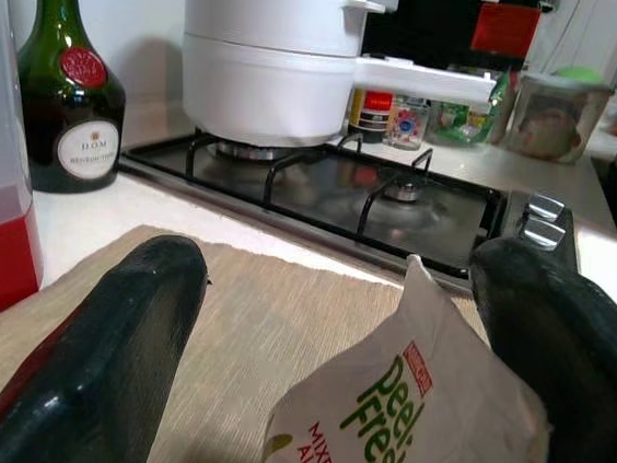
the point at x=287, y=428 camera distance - 12 cm.
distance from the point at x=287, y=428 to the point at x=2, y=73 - 23 cm.
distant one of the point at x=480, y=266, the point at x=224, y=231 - The point at x=224, y=231.
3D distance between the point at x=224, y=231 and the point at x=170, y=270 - 31 cm.
